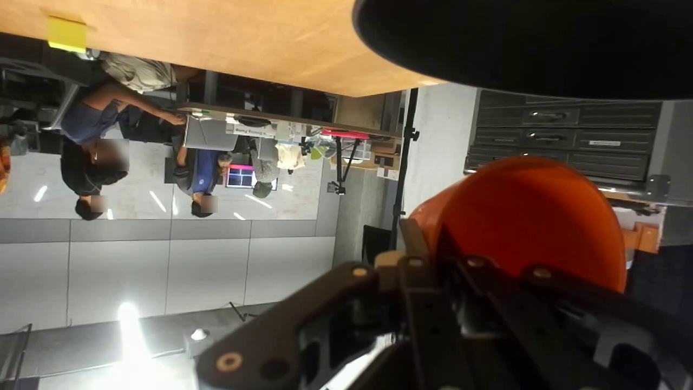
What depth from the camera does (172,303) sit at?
501.5 cm

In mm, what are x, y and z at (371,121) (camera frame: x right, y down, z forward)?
(184, -598, 3117)

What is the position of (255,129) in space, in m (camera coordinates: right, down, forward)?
(-0.623, -0.459, 2.678)

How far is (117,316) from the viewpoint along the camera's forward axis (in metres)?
4.741

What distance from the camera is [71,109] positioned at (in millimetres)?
2143

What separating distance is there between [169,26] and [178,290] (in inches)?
204.05

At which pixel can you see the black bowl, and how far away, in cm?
(515,54), 19.9 cm

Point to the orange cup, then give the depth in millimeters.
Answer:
(534, 217), 189 millimeters

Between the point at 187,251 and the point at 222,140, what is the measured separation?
2471mm

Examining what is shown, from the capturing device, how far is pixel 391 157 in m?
2.849

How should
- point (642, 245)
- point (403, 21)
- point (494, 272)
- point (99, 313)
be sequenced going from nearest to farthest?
point (494, 272) < point (403, 21) < point (642, 245) < point (99, 313)

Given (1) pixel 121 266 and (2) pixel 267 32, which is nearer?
(2) pixel 267 32

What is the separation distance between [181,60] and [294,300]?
0.598m

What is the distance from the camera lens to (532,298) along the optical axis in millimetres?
101

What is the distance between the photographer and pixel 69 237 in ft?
14.436

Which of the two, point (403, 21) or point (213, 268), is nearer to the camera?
point (403, 21)

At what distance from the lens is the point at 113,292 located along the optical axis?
4682 mm

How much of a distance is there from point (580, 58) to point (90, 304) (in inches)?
217.69

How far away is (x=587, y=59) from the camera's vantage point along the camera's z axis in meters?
0.193
